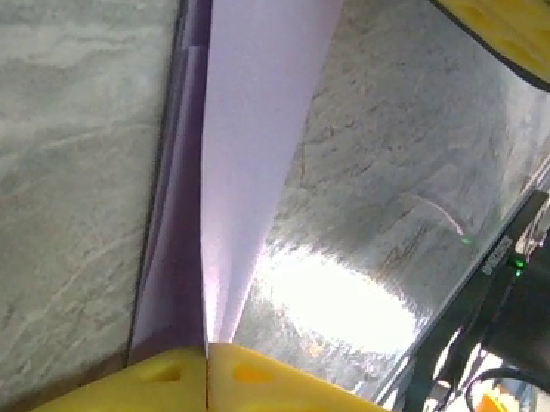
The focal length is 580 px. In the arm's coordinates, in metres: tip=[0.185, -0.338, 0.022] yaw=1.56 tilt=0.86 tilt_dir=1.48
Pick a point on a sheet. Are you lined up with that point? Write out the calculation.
Sheet: at (260, 70)
Where the gripper would land if it went straight down: (161, 349)
Offset right in the picture ≈ 0.023 m
Offset up in the picture ≈ 0.044 m
Picture right, in the arm's axes = (cos(yaw), sin(yaw)) = (cos(1.56), sin(1.56)) = (0.011, 1.000)
Picture up, in the arm's axes = (-sin(yaw), cos(yaw)) = (-1.000, 0.011)
Move = offset right * picture right + offset up * picture up = 0.023 * (0.011, 1.000) + 0.044 * (-1.000, 0.011) = (-0.044, 0.023) m
Goal = tip + move = (0.185, -0.338) + (-0.044, 0.023) = (0.141, -0.315) m
Distance to move = sqrt((-0.044)^2 + 0.023^2) = 0.050 m
Lined up (within 0.02 m)? 0.050 >= 0.02, so no
